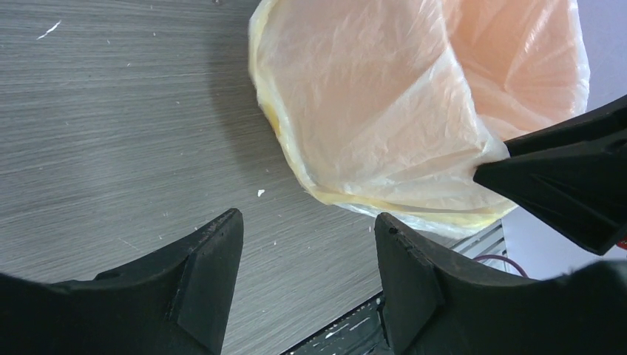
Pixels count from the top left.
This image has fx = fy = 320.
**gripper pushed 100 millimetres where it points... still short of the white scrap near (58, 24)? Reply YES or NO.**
YES.

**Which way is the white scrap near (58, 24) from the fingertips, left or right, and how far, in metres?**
left 0.219

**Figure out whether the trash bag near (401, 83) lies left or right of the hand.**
right

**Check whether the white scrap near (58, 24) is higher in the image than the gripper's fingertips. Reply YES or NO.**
YES.

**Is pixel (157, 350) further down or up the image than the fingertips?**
Down.

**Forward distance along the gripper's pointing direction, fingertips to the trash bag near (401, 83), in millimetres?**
100

